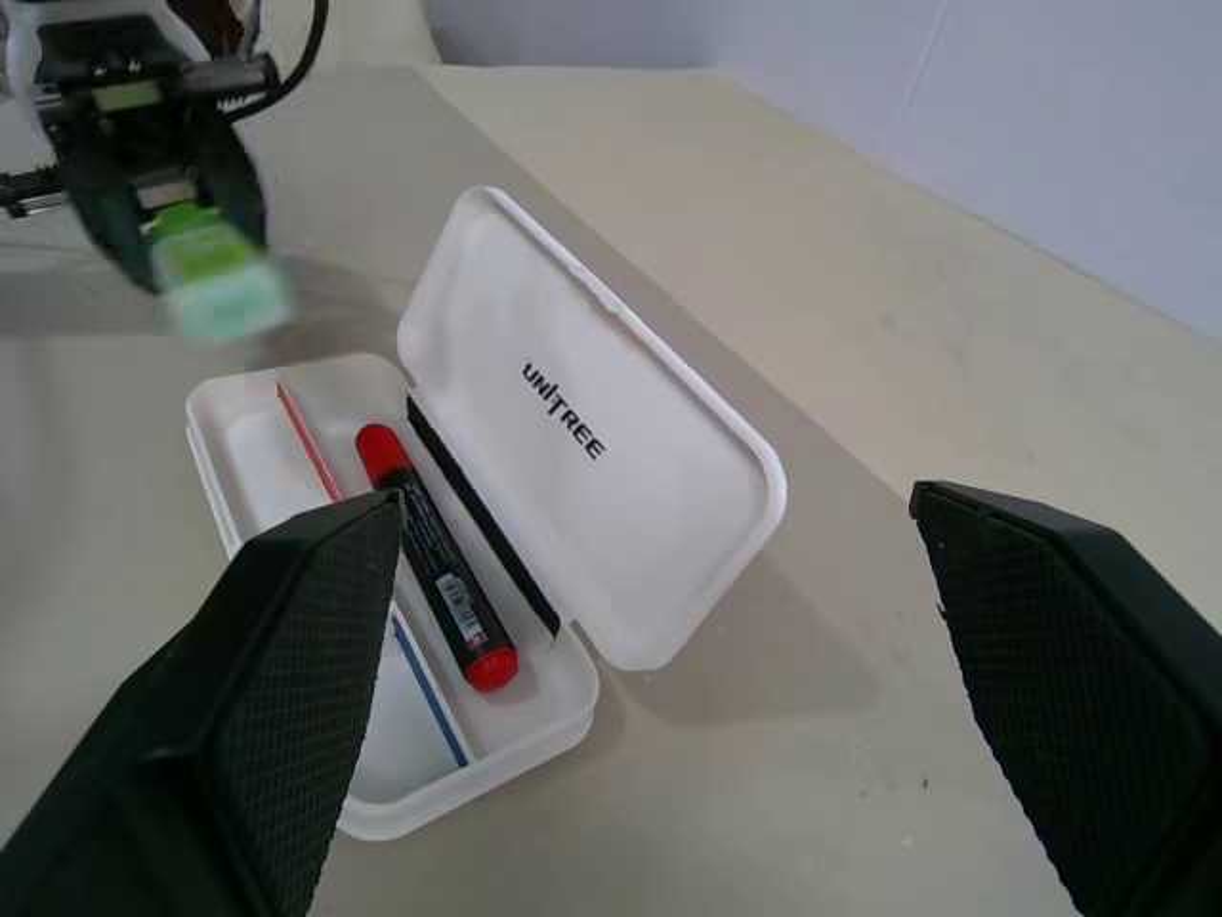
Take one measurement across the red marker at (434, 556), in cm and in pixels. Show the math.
True span ~ 1.7 cm
Opposite edges: (412, 569), (456, 545)
Span in pixels = sqrt((456 - 412)**2 + (569 - 545)**2) = 50 px
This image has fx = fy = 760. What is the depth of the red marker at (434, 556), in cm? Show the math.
Distance = focal length * true span / span in pixels = 760 * 1.7 / 50 = 25.8 cm
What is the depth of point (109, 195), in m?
0.24
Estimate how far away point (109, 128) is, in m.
0.25
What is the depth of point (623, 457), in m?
0.24
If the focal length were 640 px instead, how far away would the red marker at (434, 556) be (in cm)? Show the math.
Distance = focal length * true span / span in pixels = 640 * 1.7 / 50 = 21.8 cm
